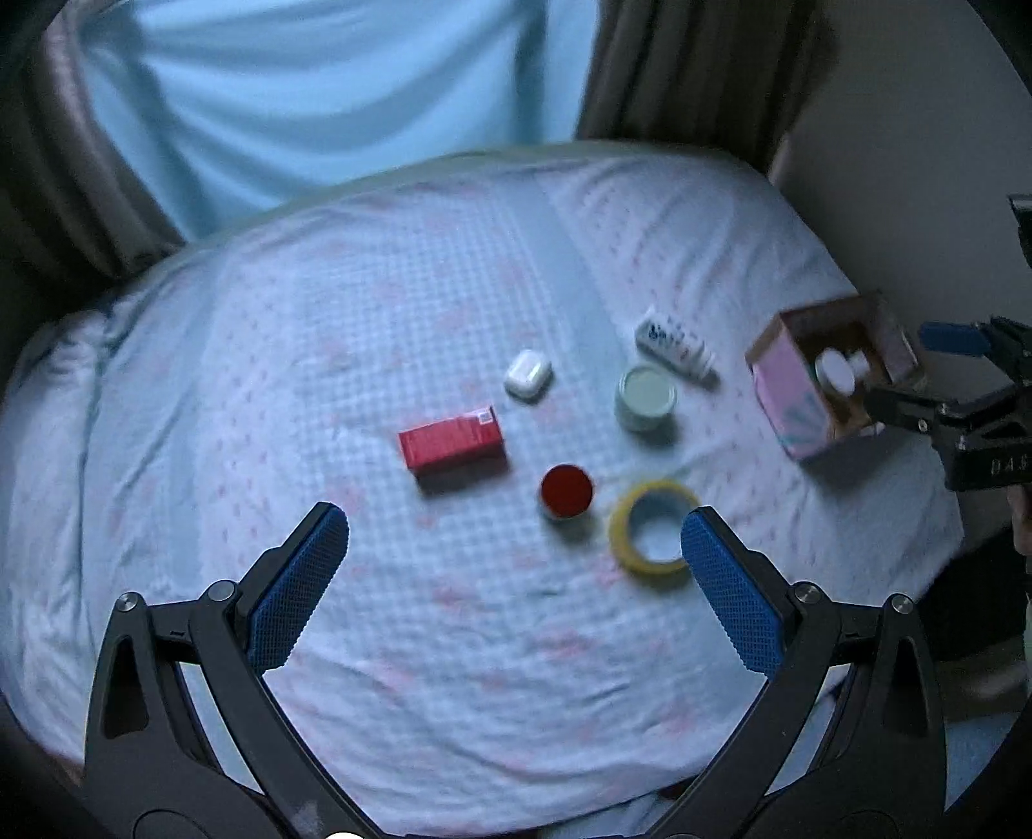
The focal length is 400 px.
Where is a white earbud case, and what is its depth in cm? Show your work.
Pixel: (527, 376)
Endpoints: (514, 398), (543, 354)
Apparent span = sqrt((543 - 514)**2 + (398 - 354)**2) = 53 px
Real span ~ 6.2 cm
Depth = focal length * real span / apparent span = 400 * 6.2 / 53 = 46.8 cm
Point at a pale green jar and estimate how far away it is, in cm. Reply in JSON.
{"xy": [647, 397], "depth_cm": 42.0}
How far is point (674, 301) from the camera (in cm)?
52.5
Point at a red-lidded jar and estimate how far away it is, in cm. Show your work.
Pixel: (566, 491)
Endpoints: (566, 464), (566, 521)
Apparent span = 521 - 464 = 57 px
Real span ~ 5.6 cm
Depth = focal length * real span / apparent span = 400 * 5.6 / 57 = 39.3 cm
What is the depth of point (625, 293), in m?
0.528
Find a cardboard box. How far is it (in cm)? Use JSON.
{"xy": [833, 375], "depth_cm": 41.2}
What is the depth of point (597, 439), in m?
0.436
